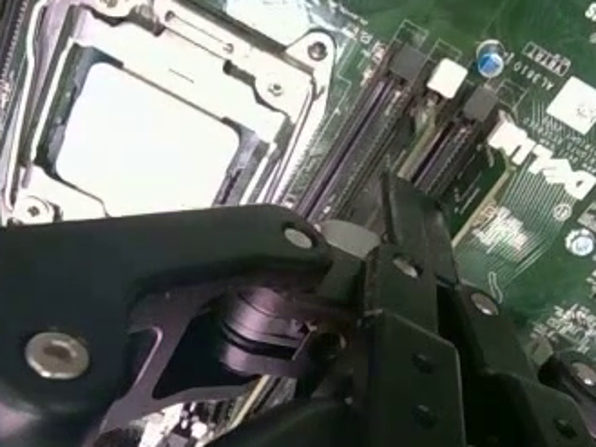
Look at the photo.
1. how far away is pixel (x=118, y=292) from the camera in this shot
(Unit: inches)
Estimated at 3.4 inches.
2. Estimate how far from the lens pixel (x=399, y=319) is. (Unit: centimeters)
I'd estimate 10.4 centimeters.
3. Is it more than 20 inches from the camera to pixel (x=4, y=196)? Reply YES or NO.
NO.
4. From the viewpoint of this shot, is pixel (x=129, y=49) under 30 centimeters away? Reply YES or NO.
YES.
